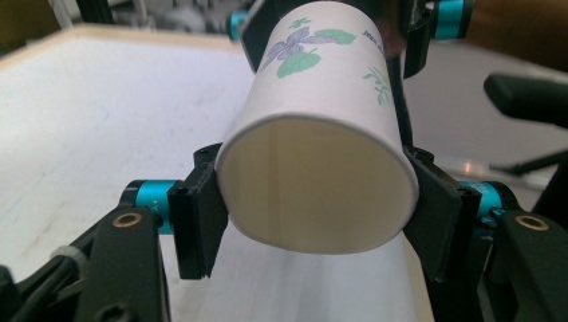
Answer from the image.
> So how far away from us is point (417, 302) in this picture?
About 18.5 centimetres.
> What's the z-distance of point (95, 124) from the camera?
About 31.1 centimetres.
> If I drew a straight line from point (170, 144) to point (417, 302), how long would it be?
About 25.0 centimetres.
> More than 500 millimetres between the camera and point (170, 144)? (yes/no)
No.
